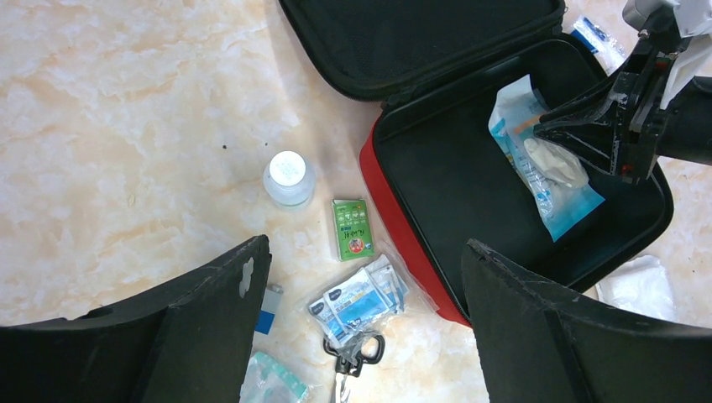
### Which way must the kit move to reach the white bottle, left or right?
A) left
B) right
A) left

### If the kit is your reference, is the small green box at [354, 241] up or down in this image?
A) down
B) up
A) down

### Picture the gripper moving 0.46 m forward the way it points: would its fingertips end up short of the kit?
A) Yes
B) No
B) No

### Relative to where the small green box at [354, 241] is in the frame, is the white bottle up or down?
A) up
B) down
A) up

